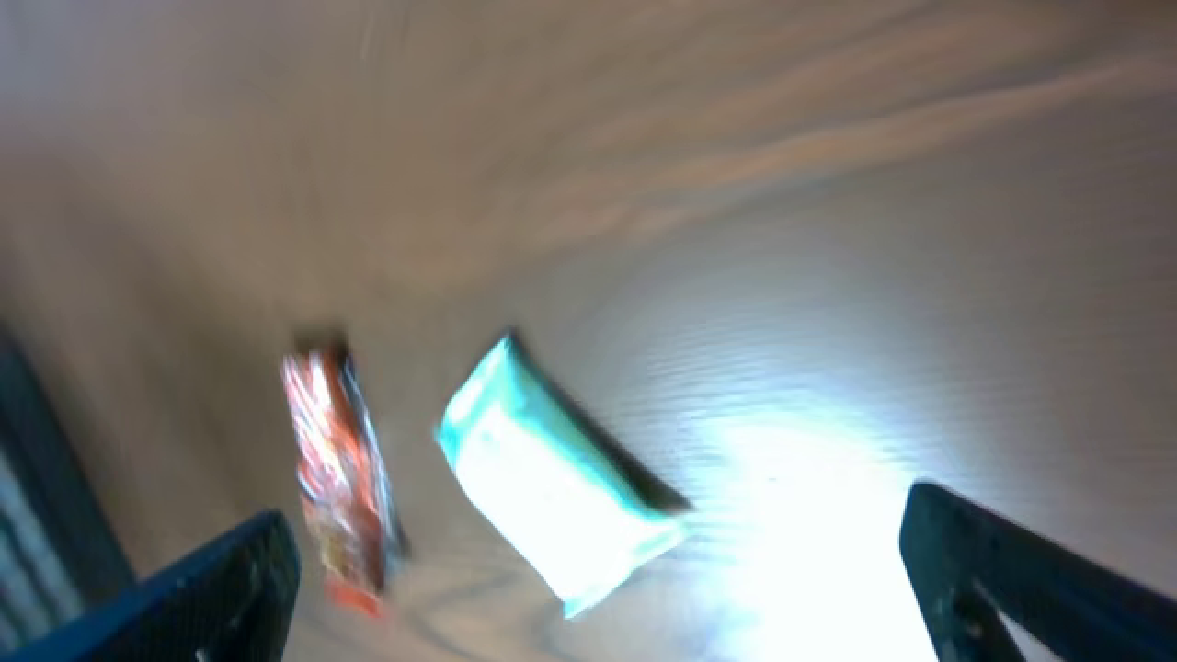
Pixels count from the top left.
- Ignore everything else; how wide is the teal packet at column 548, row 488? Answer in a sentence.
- It's about 7.2 cm across.
